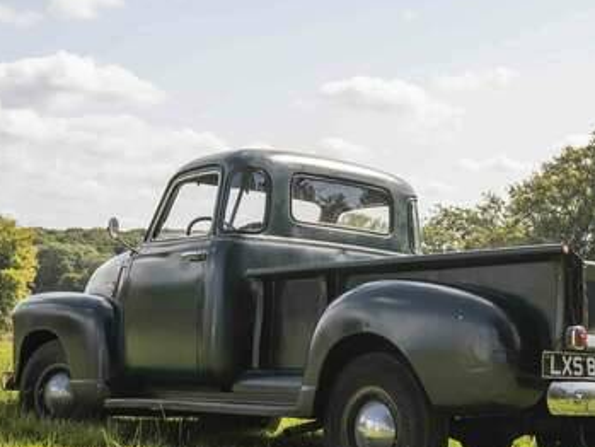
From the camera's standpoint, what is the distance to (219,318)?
696 centimetres

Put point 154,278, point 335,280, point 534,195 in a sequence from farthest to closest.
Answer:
point 534,195, point 154,278, point 335,280

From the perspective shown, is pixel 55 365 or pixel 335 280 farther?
pixel 55 365

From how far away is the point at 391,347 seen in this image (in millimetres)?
5584

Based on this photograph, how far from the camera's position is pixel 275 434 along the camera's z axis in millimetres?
8046

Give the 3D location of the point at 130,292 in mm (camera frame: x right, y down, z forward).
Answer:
(-1363, 570, 7941)

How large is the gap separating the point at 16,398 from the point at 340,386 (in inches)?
189

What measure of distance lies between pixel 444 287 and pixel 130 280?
3431 mm

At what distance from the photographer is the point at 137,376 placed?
7838 mm

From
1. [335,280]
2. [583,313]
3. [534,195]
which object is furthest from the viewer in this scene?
[534,195]

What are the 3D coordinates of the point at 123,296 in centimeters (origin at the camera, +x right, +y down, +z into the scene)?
(-143, 60, 803)

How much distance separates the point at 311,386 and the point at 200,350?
4.70 ft

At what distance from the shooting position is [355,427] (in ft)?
18.9

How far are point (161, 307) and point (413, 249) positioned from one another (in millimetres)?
2191

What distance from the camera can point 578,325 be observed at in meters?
5.04

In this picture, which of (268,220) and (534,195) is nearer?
(268,220)

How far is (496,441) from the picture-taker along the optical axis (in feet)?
20.9

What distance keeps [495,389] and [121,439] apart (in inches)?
135

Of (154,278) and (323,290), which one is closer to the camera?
(323,290)

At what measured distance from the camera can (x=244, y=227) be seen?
729 cm

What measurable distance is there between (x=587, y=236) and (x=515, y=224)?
20.9ft

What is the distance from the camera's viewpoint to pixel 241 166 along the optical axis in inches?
291

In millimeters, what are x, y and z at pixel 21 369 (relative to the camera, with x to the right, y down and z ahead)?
(-2492, 1325, 8829)
